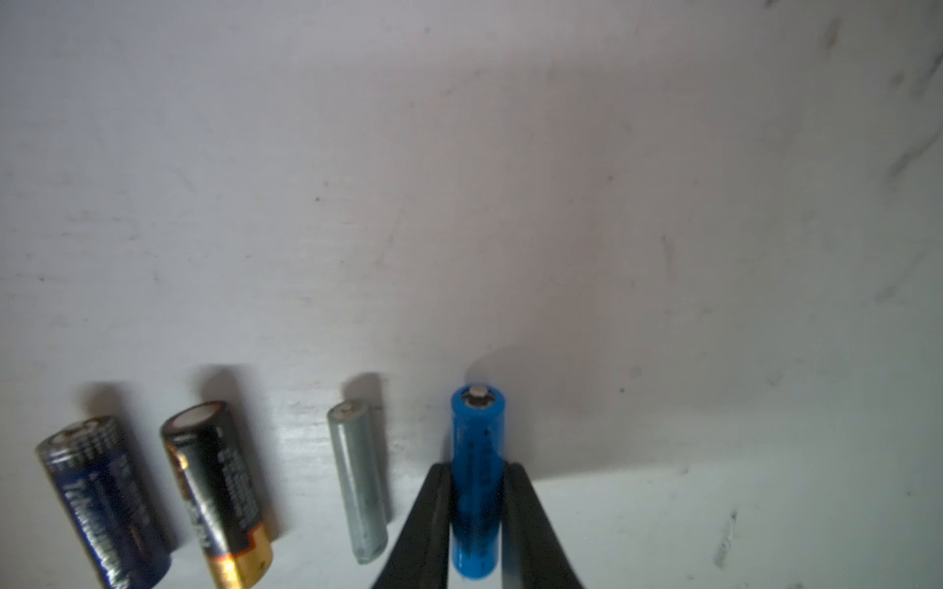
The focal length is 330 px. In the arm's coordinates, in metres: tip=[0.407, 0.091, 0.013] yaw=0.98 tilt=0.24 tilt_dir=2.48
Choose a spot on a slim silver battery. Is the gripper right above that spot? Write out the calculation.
Slim silver battery: at (357, 479)
Spot straight below the gripper: (472, 481)
Offset right in the image ~ -0.031 m
Offset up in the image ~ 0.005 m
Image right, in the arm's axes = (cos(yaw), sin(yaw)) = (cos(0.98), sin(0.98)) = (0.557, 0.830)
Image up, in the arm's axes = (-sin(yaw), cos(yaw)) = (-0.830, 0.557)
Move = offset right * image right + offset up * image up = -0.031 * (0.557, 0.830) + 0.005 * (-0.830, 0.557) = (-0.021, -0.023) m
New position = tip + move = (0.407, 0.091) + (-0.021, -0.023) = (0.386, 0.068) m
Length of the move = sqrt((-0.021)**2 + (-0.023)**2) = 0.031 m
Lined up (within 0.02 m)? 0.031 >= 0.02, so no
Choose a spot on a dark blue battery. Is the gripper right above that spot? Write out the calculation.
Dark blue battery: at (104, 499)
Spot straight below the gripper: (472, 481)
Offset right in the image ~ -0.095 m
Offset up in the image ~ 0.002 m
Image right, in the arm's axes = (cos(yaw), sin(yaw)) = (cos(0.98), sin(0.98)) = (0.557, 0.830)
Image up, in the arm's axes = (-sin(yaw), cos(yaw)) = (-0.830, 0.557)
Move = offset right * image right + offset up * image up = -0.095 * (0.557, 0.830) + 0.002 * (-0.830, 0.557) = (-0.055, -0.078) m
New position = tip + move = (0.407, 0.091) + (-0.055, -0.078) = (0.352, 0.013) m
Length of the move = sqrt((-0.055)**2 + (-0.078)**2) = 0.095 m
Lined up (within 0.02 m)? 0.095 >= 0.02, so no
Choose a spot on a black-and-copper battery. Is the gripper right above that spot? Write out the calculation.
Black-and-copper battery: at (219, 485)
Spot straight below the gripper: (472, 481)
Offset right in the image ~ -0.065 m
Offset up in the image ~ 0.007 m
Image right, in the arm's axes = (cos(yaw), sin(yaw)) = (cos(0.98), sin(0.98)) = (0.557, 0.830)
Image up, in the arm's axes = (-sin(yaw), cos(yaw)) = (-0.830, 0.557)
Move = offset right * image right + offset up * image up = -0.065 * (0.557, 0.830) + 0.007 * (-0.830, 0.557) = (-0.042, -0.050) m
New position = tip + move = (0.407, 0.091) + (-0.042, -0.050) = (0.365, 0.041) m
Length of the move = sqrt((-0.042)**2 + (-0.050)**2) = 0.065 m
Lined up (within 0.02 m)? 0.065 >= 0.02, so no
